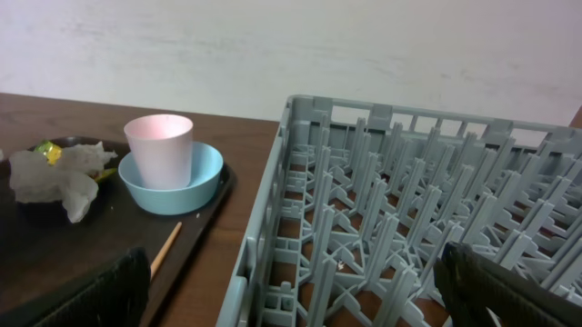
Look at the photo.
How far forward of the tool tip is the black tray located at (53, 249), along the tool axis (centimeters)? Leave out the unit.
15.0
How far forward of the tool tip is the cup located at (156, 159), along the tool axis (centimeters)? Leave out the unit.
22.2
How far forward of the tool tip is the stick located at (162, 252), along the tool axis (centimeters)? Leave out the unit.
15.2
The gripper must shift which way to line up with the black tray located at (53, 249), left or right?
left
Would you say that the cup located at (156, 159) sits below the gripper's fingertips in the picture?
no
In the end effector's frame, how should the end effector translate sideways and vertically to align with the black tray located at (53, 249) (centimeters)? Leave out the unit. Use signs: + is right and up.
[-23.0, -12.4]
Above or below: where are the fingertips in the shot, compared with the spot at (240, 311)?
above
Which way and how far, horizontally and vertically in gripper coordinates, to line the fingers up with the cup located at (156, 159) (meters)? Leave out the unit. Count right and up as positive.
[-0.146, -0.060]
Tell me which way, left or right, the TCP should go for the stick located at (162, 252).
left
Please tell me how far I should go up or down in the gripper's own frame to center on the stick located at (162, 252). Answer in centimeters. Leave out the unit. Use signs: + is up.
-12.9
